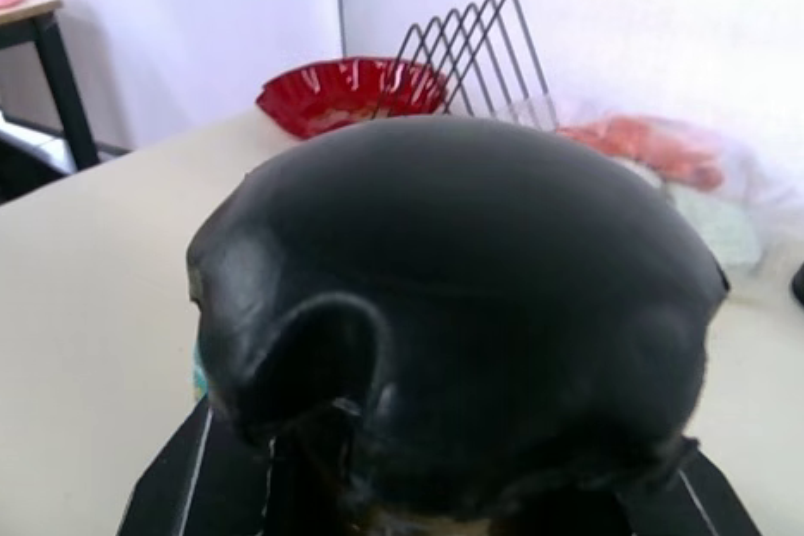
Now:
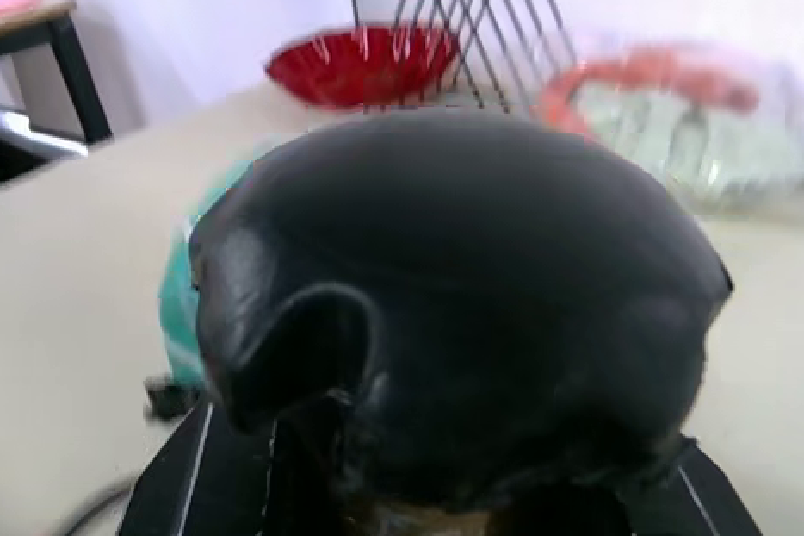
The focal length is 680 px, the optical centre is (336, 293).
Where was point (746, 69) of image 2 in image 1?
[711, 145]
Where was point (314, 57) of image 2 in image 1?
[303, 87]
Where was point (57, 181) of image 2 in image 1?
[50, 201]
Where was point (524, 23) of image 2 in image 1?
[510, 84]
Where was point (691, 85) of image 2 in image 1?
[661, 157]
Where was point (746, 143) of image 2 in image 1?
[708, 222]
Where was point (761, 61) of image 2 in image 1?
[726, 137]
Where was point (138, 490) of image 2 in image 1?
on the gripper
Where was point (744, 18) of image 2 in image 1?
[713, 97]
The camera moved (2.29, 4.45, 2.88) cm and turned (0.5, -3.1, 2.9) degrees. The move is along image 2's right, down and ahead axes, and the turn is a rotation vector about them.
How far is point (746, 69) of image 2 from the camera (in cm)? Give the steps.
In image 1: (711, 145)
Lens distortion: small
Without the rotation = (711, 145) rotated by (-0.5, 3.1, -2.9) degrees = (751, 126)
Shift in y = 126 - 69 = 57 px
Pixels from centre = 126 - 293 = -167 px
Depth = (focal length * move down - pixels from centre * move ahead) / shift = (680 * 4.45 - (-167) * 2.88) / 57 = (3026 - (-480.96)) / 57 = 3506.96 / 57 = 61.5 cm
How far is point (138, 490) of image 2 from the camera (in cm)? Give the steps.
In image 1: it moves with the camera, so can't triangulate
Depth ~ 6.5 cm
